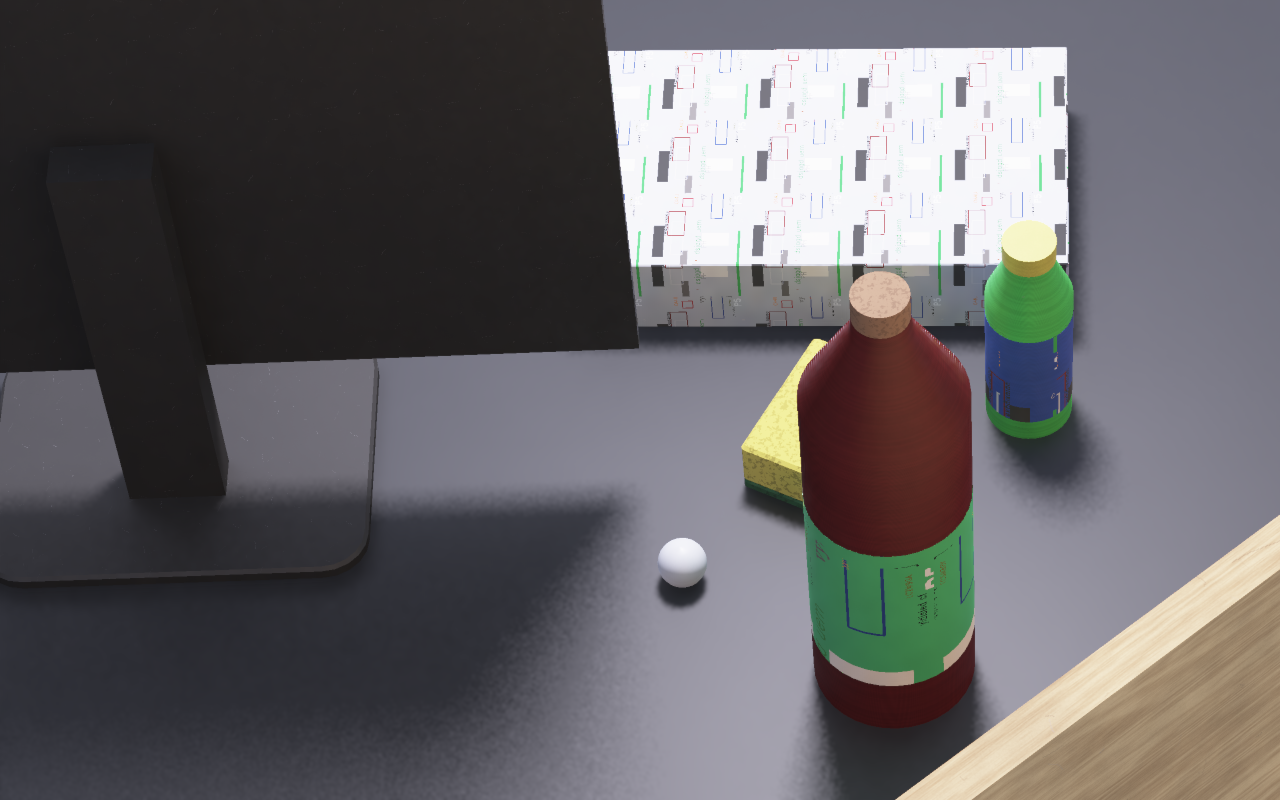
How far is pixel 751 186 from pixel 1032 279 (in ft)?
0.723

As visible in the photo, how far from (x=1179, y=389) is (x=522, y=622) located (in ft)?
1.314

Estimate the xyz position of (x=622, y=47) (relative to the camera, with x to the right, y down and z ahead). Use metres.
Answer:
(-0.011, -0.217, 2.648)

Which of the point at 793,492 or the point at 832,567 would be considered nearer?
the point at 832,567

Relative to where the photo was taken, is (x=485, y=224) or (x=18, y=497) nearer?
(x=485, y=224)

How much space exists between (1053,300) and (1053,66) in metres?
0.233

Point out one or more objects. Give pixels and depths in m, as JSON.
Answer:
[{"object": "monitor", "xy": [275, 259], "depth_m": 2.317}, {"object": "box", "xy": [833, 177], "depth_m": 2.495}]

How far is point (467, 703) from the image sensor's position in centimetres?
234.8

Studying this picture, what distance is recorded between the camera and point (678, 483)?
2.433 metres

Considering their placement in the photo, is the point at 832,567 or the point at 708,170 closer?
the point at 832,567

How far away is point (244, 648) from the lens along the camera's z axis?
2381 mm

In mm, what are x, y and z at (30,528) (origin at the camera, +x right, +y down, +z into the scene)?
(-345, 73, 2432)

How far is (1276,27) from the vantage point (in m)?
2.621

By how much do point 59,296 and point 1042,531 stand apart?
1.832ft

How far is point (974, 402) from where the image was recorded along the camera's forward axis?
8.052 feet

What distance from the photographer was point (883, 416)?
2.127m

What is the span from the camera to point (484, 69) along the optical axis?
2.199 m

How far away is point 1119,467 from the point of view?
2.418 metres
